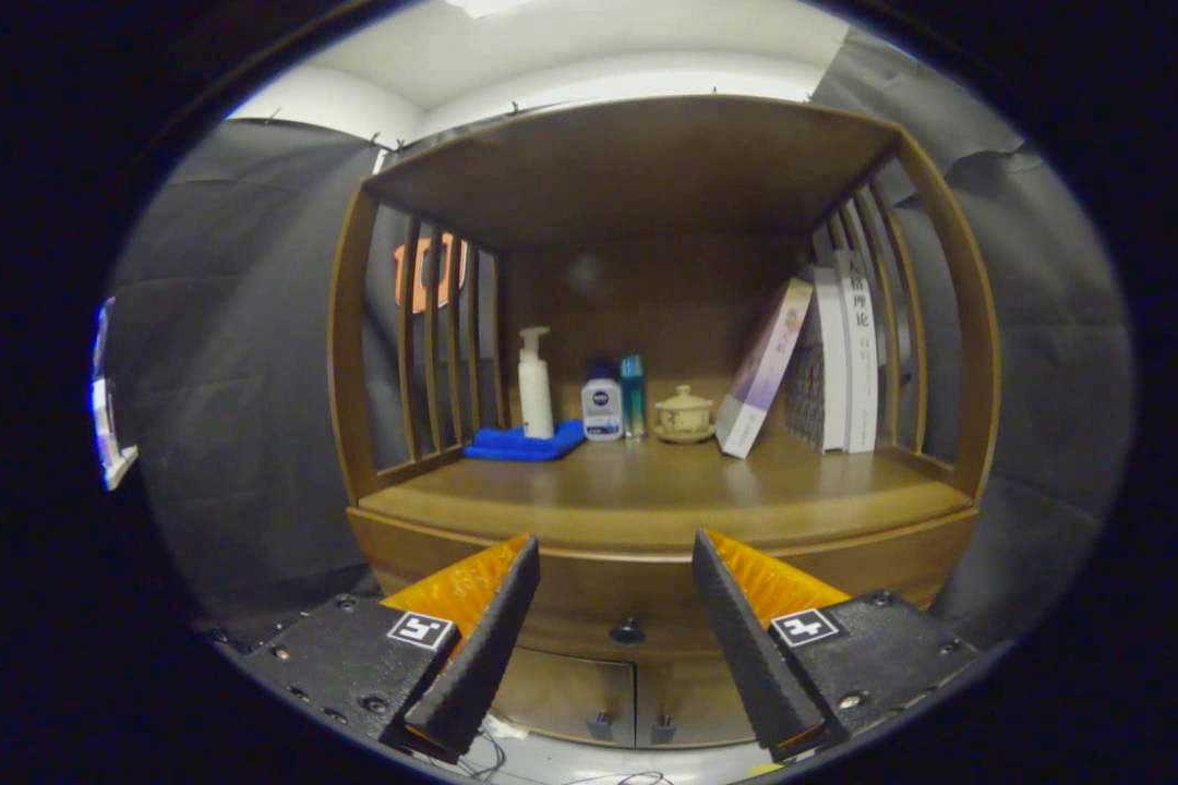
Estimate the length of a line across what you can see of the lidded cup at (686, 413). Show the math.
True span: about 7.5 cm
Opposite edges: (656, 413), (711, 413)
Span in the image = 711 - 656 = 55 px
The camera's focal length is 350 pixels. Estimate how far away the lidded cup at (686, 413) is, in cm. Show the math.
Depth = focal length * true span / span in the image = 350 * 7.5 / 55 = 47.7 cm
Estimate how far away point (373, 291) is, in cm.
89.9
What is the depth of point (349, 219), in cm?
22.9
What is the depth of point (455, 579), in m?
0.098
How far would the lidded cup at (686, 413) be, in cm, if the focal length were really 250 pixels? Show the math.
Depth = focal length * true span / span in the image = 250 * 7.5 / 55 = 34.1 cm
